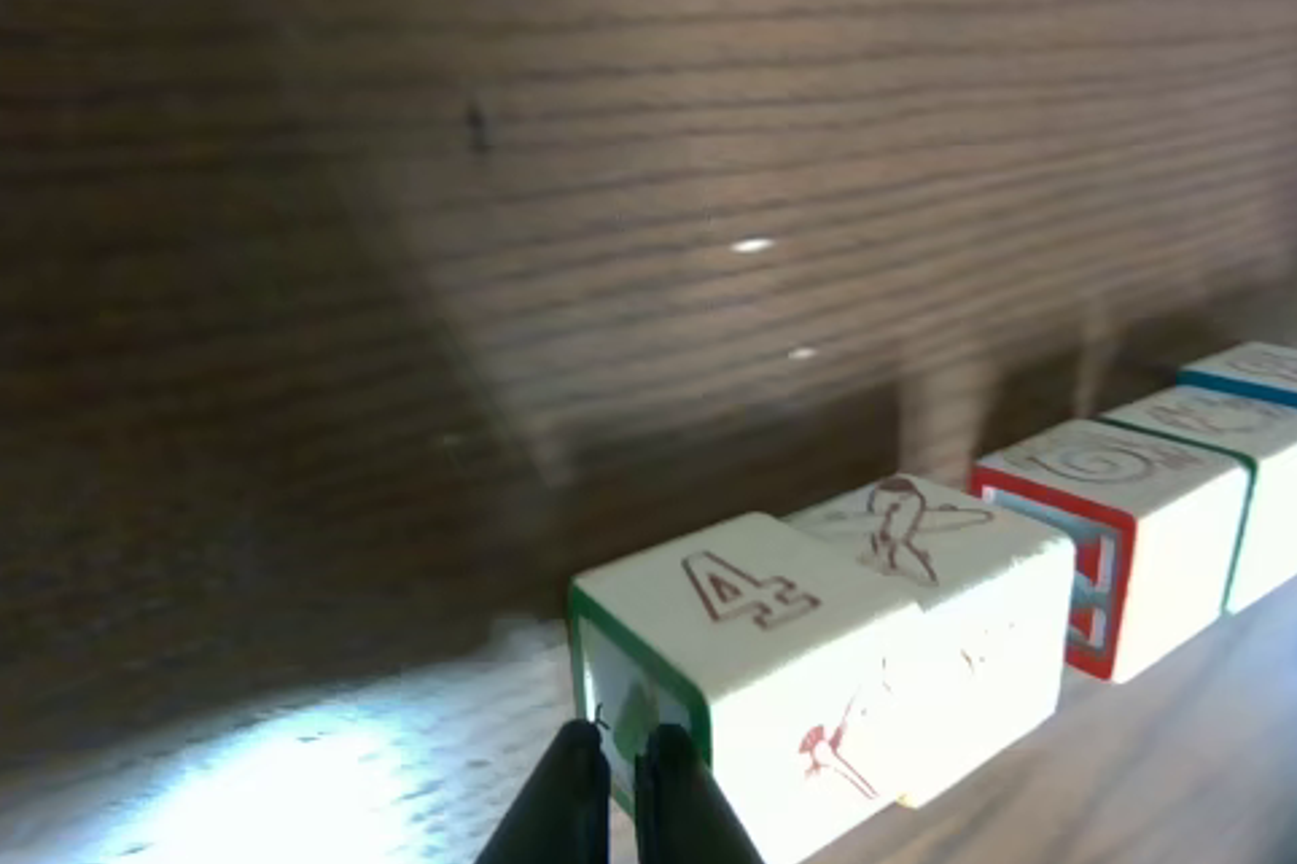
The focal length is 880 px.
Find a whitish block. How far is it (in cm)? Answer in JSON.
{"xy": [752, 641], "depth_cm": 9.2}
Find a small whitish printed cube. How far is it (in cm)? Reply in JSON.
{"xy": [1139, 493], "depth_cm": 13.0}
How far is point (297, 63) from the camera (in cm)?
7.6
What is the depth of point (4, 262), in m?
0.069
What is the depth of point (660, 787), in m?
0.077
